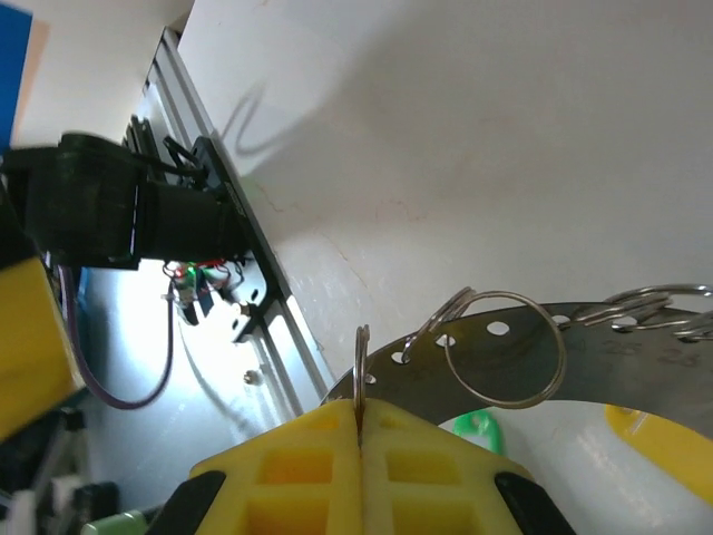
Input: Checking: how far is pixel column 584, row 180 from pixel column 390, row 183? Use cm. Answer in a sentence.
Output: Measured point to point, pixel column 584, row 180 and pixel column 390, row 183 are 10.3 cm apart.
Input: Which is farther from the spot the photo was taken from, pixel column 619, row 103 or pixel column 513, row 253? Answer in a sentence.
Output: Depth comparison of pixel column 619, row 103 and pixel column 513, row 253: the farther is pixel column 513, row 253.
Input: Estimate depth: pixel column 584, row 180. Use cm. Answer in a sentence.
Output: Pixel column 584, row 180 is at a depth of 17.0 cm.
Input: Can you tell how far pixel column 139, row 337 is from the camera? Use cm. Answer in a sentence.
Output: The depth at pixel column 139, row 337 is 51.1 cm.
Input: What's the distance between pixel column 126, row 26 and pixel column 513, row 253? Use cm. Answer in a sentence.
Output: distance from pixel column 126, row 26 to pixel column 513, row 253 is roughly 53.8 cm
